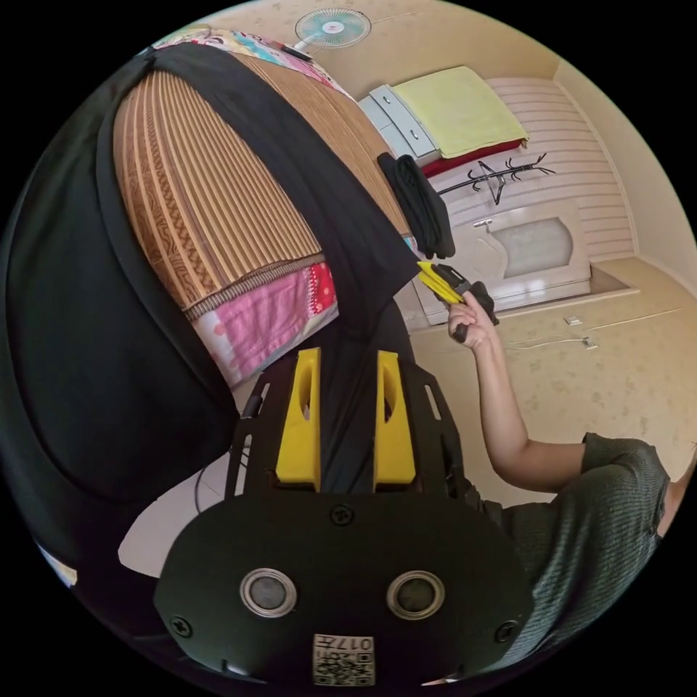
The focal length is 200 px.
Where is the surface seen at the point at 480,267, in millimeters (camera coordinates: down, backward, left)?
(-807, -1566, -1188)

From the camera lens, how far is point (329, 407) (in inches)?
11.28

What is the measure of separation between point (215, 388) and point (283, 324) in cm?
8.4

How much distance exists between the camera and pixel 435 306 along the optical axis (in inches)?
79.70

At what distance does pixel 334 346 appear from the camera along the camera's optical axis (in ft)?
0.976

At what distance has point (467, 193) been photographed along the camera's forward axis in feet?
4.061

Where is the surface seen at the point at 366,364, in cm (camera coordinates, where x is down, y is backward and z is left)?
(1.3, -29.4, -2.1)

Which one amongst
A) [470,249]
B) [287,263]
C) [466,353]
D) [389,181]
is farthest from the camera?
[470,249]

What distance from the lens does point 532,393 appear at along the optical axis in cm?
60.1

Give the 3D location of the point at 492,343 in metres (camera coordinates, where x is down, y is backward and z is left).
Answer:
(-0.019, -0.292, -0.234)

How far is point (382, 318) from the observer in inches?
12.84

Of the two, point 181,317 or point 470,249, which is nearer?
point 181,317

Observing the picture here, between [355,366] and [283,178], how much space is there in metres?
0.262

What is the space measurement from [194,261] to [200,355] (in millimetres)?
76

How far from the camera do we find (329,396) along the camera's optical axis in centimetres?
28.8

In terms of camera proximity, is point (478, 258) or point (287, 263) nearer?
point (287, 263)

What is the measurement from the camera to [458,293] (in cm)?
31.9

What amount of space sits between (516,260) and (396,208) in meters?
1.693

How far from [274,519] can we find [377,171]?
67.5cm

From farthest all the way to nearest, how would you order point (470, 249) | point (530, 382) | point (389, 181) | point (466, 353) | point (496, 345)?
1. point (470, 249)
2. point (466, 353)
3. point (530, 382)
4. point (389, 181)
5. point (496, 345)

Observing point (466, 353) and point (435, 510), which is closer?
point (435, 510)

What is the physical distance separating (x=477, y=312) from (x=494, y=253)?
5.786 ft

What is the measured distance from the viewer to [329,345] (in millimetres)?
298
